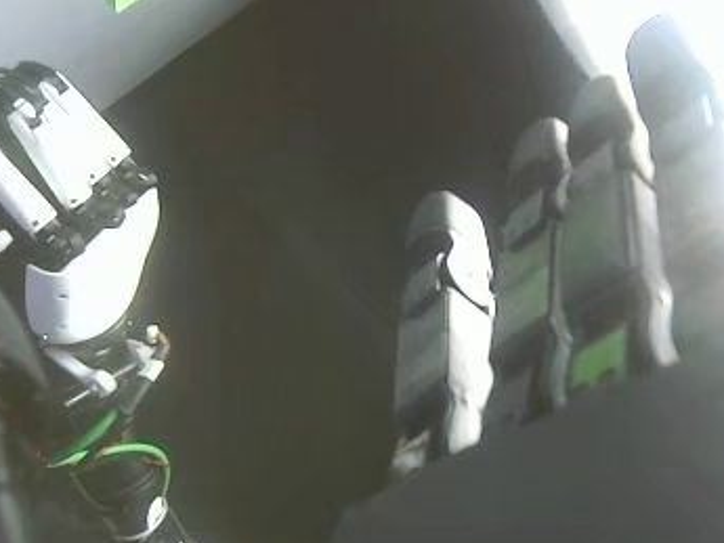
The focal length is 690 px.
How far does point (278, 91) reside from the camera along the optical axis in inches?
37.60

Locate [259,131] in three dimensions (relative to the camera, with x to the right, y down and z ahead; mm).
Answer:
(-128, -181, 964)

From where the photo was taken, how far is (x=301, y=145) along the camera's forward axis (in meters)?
0.956

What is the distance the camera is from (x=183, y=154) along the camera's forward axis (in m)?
0.974

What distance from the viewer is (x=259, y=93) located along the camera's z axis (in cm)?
96.0

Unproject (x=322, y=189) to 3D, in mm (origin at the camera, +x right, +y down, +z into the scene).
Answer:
(-49, -107, 953)

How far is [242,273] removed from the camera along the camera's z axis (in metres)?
0.973

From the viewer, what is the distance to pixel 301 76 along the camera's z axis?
0.946 m

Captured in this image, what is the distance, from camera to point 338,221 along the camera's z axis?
0.950m

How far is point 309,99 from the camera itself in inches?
37.30

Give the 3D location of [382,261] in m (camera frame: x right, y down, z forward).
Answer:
(0.028, -0.014, 0.940)

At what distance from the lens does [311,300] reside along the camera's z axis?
96.1cm
